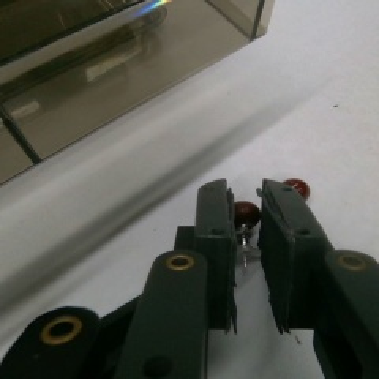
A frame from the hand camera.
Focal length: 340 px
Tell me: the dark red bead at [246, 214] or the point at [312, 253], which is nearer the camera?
point at [312, 253]

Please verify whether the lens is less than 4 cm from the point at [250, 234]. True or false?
false

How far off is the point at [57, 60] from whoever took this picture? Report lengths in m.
0.065

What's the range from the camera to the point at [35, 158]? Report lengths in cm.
8.4

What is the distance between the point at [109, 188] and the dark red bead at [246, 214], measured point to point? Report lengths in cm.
5.2

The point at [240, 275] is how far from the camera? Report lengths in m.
0.099

